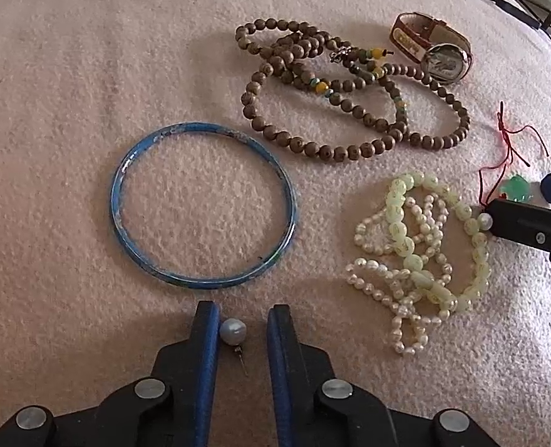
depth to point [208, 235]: 13.4 centimeters
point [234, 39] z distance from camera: 19.4 centimeters
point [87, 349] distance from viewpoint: 10.6 centimeters
